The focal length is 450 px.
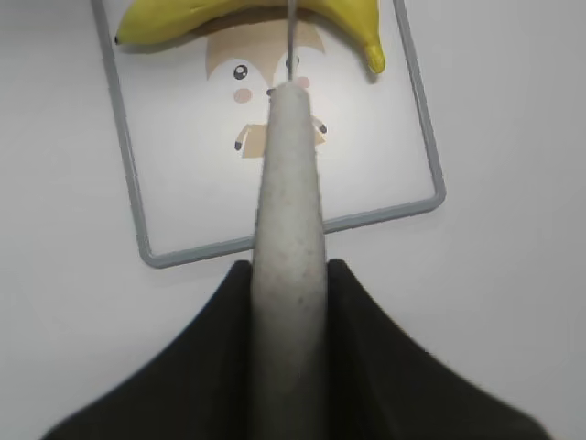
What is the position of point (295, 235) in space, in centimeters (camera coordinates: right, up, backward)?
(0.0, -0.7, -10.2)

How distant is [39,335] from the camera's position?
315 mm

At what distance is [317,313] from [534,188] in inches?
11.49

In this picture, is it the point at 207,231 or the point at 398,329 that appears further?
the point at 207,231

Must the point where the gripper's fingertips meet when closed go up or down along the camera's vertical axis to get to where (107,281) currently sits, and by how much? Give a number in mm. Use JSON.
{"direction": "down", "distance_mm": 30}

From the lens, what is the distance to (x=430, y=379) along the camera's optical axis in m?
0.069

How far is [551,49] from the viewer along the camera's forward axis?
335 mm

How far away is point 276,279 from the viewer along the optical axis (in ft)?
0.318

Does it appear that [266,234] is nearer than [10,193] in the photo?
Yes

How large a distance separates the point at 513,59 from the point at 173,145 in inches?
10.08

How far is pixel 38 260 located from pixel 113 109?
0.388 ft

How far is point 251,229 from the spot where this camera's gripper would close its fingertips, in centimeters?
20.1

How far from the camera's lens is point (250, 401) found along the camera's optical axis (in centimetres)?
9.4

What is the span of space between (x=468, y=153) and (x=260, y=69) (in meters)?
0.163

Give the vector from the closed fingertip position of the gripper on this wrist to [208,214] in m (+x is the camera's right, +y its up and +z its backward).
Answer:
(-0.061, 0.017, -0.199)

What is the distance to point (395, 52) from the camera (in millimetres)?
329

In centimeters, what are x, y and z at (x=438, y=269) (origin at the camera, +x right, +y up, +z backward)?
(10.4, -4.8, -32.6)

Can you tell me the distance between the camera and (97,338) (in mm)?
316

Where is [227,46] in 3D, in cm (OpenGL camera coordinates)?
(-4.9, 11.3, -32.6)

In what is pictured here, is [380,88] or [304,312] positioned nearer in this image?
[304,312]

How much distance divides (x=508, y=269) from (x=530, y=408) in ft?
0.328

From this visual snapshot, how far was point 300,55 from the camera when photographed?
0.327 m

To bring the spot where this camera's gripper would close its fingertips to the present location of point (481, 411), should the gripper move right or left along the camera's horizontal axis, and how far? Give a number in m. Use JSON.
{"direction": "right", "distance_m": 0.026}

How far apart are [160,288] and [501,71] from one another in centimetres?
29.3

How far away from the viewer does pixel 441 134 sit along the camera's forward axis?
330mm
